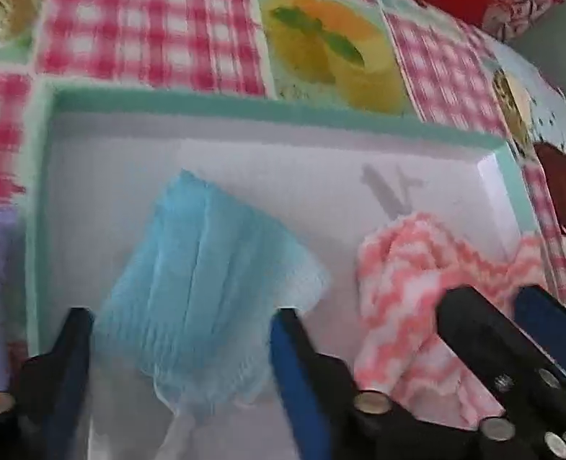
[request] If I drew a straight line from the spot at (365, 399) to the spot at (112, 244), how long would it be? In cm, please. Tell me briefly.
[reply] I'd say 11.9 cm.
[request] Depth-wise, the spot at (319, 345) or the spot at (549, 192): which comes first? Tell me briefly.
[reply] the spot at (319, 345)
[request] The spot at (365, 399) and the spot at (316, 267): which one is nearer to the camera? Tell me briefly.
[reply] Should be the spot at (365, 399).
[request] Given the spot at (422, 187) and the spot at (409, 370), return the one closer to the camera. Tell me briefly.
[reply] The spot at (409, 370) is in front.
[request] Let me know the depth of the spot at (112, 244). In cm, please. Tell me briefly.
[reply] It's about 16.4 cm away.
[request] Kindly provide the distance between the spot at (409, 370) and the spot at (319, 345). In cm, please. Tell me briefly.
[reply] Approximately 4.3 cm.
